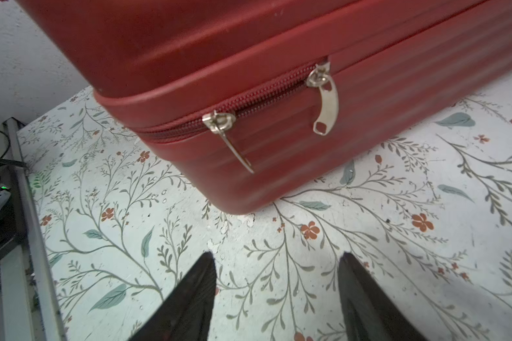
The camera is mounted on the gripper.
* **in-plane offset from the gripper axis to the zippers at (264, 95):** left 7 millimetres, up 60 millimetres
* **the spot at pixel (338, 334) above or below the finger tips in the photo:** below
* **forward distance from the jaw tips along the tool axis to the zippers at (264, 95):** 42 millimetres
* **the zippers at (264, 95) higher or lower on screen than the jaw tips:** higher
